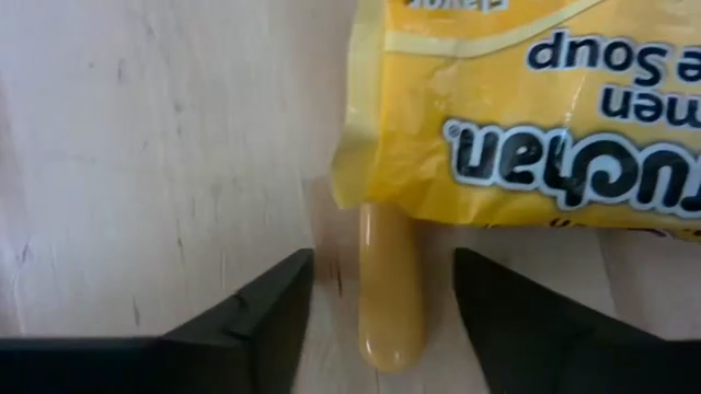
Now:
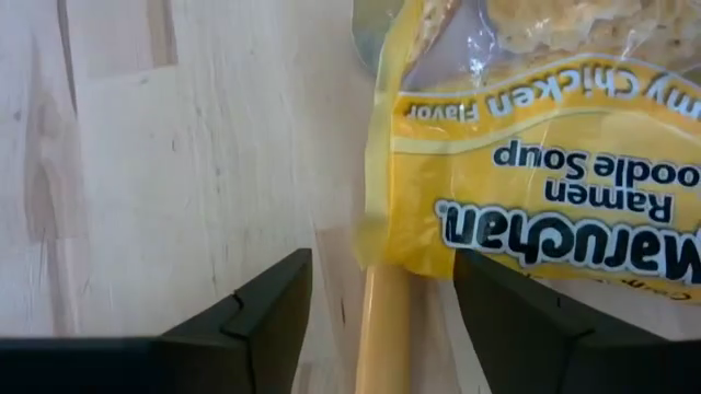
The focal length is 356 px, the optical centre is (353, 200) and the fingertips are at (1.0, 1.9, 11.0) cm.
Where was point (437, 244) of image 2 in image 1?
[444, 177]
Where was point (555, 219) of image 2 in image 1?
[613, 143]
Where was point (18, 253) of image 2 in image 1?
out of view
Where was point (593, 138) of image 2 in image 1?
[679, 24]
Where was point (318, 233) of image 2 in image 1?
[305, 183]
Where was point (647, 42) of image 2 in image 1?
out of view
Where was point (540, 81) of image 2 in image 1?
out of view
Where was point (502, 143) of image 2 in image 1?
[541, 38]
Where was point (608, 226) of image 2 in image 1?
[691, 152]
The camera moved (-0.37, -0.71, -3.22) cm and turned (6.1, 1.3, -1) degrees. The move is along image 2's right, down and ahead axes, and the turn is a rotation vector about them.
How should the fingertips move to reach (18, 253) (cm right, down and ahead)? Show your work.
Match in image 1: out of view, so can't triangulate
Depth by eye ≈ 13.5 cm
Right of the camera ≈ -12.9 cm
Down from the camera ≈ 2.0 cm
Offset = (right, down, depth) - fingertips = (-12.9, 2.0, 13.5) - (1.0, 1.9, 11.0) = (-13.9, 0.1, 2.5) cm
Between the fingers? no
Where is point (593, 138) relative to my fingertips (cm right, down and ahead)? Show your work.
Match in image 1: (679, 24)
Lens distortion: small
Corrected for the turn = (679, 24) rotated by (-6.1, -1.3, 1) degrees = (653, 77)
Shift in y = 77 - 138 = -61 px
Pixels from centre = 77 - 200 = -123 px
Depth = (focal length · move down - pixels from centre · move ahead) / shift = (356 · (-0.71) - (-123) · (-3.22)) / (-61) = (-252.76 - 396.06) / (-61) = -648.82 / (-61) = 10.6 cm
Right of the camera = (x - centre x) · depth / focal length = (593 - 353) · 10.6 / 356 = 7.1 cm
Down from the camera = (y - centre y) · depth / focal length = (138 - 200) · 10.6 / 356 = -1.8 cm
Offset = (right, down, depth) - fingertips = (7.1, -1.8, 10.6) - (1.0, 1.9, 11.0) = (6.1, -3.7, -0.4) cm
Between the fingers? no
